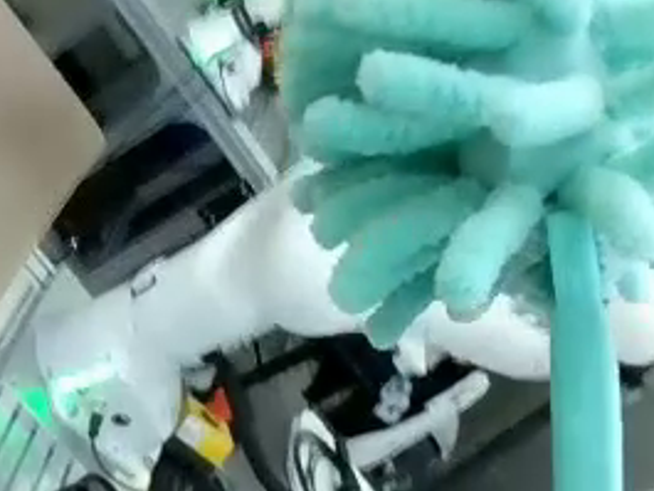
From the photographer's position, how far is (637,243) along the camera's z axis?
13.6 centimetres

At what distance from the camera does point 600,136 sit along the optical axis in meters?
0.143

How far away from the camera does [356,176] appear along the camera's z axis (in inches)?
6.05

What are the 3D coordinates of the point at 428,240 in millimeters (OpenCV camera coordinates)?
(16, -1, 145)

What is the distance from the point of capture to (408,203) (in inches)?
5.84

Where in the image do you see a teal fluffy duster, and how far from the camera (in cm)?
[492,20], 13.7 cm

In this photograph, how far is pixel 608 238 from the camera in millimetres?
139

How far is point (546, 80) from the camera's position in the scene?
0.458ft

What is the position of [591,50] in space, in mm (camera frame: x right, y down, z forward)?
(44, -33, 143)

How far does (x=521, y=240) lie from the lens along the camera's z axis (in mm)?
141

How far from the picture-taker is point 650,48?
5.66 inches
